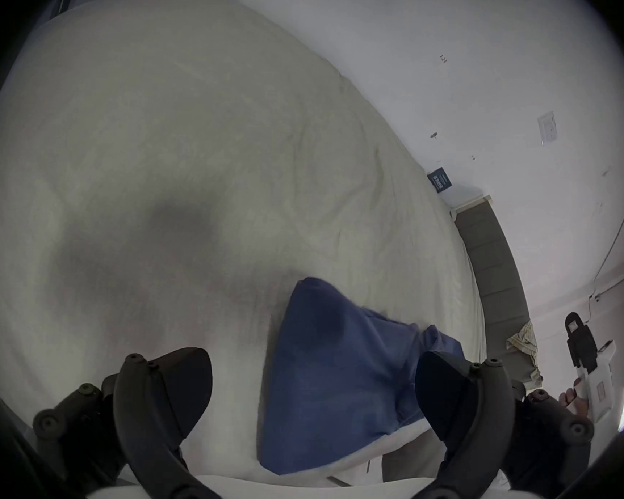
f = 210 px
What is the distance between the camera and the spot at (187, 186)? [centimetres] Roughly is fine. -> approx. 14 cm
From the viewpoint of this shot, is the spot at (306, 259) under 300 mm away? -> yes
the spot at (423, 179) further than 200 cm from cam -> no
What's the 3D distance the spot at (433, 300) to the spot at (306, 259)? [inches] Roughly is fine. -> approx. 15 in
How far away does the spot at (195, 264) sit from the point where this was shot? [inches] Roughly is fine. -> approx. 5 in
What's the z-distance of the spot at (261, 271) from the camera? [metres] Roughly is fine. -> approx. 0.16 m
